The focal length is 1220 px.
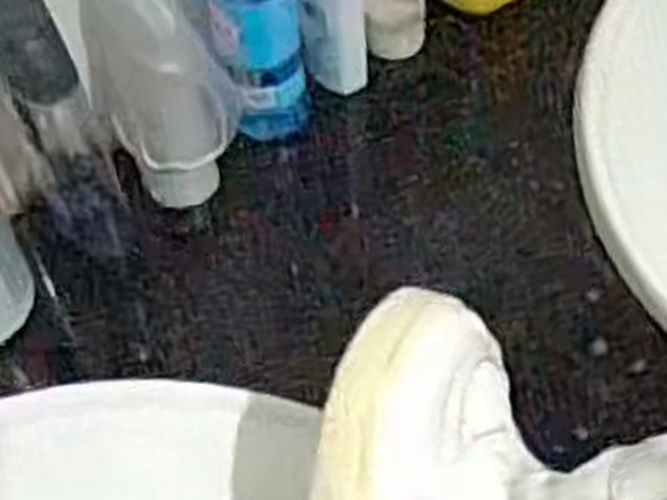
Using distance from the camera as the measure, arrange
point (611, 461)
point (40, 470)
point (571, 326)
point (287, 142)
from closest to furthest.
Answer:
point (611, 461) < point (40, 470) < point (571, 326) < point (287, 142)

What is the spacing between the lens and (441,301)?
0.481 metres

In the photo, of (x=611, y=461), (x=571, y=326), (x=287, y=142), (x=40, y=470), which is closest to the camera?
(x=611, y=461)

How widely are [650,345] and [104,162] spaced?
11.98 inches

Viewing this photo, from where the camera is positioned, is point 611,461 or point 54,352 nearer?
point 611,461

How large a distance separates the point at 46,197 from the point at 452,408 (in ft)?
0.956

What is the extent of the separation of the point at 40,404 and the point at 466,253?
24.4 centimetres

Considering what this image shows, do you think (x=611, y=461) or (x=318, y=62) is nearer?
(x=611, y=461)

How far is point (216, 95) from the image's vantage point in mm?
637

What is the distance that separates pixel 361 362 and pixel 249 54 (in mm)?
235

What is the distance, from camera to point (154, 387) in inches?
22.80

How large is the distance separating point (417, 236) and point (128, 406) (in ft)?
0.648

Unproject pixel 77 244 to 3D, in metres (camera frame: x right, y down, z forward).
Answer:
(-0.138, -0.003, 0.663)

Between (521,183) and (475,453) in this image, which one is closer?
(475,453)

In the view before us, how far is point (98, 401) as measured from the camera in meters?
0.573

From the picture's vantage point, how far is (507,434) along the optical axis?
0.480 m

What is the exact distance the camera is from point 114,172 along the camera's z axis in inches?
26.18

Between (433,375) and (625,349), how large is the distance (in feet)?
0.628

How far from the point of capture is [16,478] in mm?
558

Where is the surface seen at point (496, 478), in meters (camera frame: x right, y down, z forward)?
(0.062, 0.087, 0.460)

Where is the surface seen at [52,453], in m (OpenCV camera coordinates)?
(-0.129, 0.094, 0.562)

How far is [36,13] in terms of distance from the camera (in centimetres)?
54.3

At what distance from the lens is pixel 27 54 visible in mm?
543
